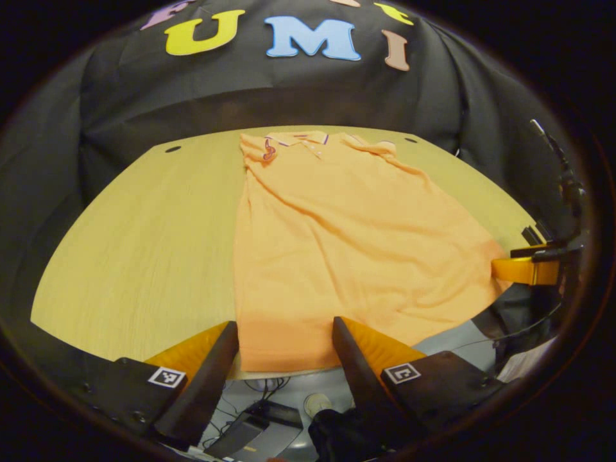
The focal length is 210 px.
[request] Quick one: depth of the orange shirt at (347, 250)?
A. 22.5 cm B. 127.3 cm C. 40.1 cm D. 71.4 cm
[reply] A. 22.5 cm
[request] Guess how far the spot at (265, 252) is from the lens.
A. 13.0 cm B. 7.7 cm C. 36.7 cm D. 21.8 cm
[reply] D. 21.8 cm
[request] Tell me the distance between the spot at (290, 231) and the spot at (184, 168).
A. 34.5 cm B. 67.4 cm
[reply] A. 34.5 cm
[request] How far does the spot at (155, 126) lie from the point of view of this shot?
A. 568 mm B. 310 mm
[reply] A. 568 mm
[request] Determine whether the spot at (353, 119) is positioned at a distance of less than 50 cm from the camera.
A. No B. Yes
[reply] A. No
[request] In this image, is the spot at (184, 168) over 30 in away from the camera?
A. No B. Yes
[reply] A. No
